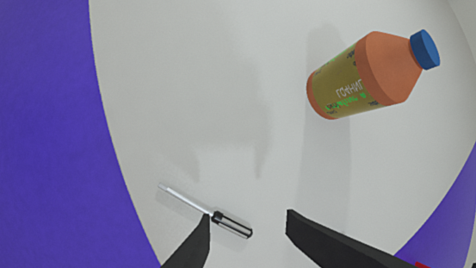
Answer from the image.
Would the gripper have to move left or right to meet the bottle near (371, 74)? right
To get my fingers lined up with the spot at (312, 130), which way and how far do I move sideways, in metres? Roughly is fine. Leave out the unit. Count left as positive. -0.10
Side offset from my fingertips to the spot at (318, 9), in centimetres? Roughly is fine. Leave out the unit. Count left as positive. -14
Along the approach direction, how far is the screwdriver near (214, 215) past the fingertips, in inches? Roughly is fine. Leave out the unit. 3
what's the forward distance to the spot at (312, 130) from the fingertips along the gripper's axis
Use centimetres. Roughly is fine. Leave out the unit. 9
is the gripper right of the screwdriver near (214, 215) yes
